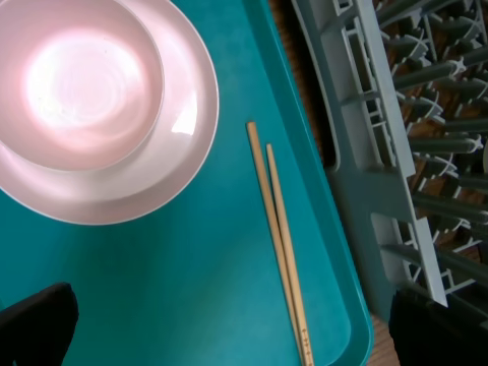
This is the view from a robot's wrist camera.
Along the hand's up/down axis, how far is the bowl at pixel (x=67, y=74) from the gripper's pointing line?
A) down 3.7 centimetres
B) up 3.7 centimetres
B

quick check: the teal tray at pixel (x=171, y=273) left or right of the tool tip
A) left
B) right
A

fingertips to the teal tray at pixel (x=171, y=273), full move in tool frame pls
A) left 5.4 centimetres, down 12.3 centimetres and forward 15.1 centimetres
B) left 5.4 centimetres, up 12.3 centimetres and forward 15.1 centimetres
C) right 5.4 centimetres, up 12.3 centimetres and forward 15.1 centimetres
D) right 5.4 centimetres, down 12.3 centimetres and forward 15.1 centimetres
A

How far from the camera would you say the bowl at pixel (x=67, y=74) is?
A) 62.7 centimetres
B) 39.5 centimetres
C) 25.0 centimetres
C

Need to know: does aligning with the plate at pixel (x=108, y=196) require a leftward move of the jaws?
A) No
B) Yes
B

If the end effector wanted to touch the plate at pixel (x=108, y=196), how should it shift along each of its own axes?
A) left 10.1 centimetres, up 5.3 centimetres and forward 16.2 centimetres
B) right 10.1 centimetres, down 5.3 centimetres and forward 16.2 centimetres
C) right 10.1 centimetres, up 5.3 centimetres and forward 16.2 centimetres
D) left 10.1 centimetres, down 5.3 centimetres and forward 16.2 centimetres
D

